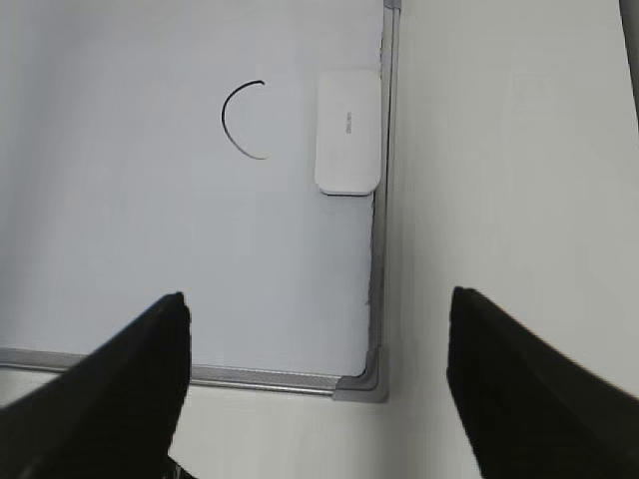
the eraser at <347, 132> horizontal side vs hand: Right.
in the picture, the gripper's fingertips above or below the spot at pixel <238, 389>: Above.
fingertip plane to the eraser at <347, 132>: 376 mm.
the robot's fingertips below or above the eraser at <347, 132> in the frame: Below.
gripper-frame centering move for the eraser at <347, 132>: 38 mm right and 47 mm down.
